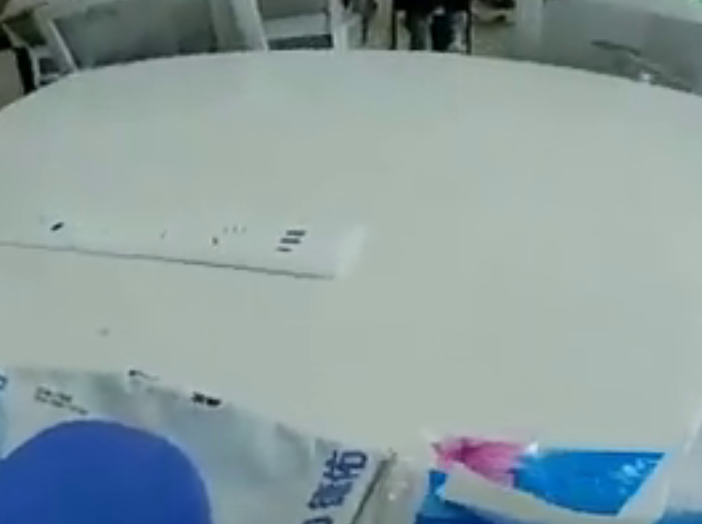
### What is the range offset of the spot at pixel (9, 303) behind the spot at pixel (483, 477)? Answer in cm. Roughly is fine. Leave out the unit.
14

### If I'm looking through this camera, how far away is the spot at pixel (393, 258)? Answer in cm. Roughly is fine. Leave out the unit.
29

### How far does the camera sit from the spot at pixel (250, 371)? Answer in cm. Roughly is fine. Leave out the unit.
24

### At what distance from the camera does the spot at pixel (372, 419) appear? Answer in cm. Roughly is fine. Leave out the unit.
21

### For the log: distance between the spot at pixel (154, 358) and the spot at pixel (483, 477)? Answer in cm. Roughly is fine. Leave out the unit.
16

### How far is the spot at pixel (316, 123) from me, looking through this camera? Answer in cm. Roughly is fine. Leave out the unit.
45

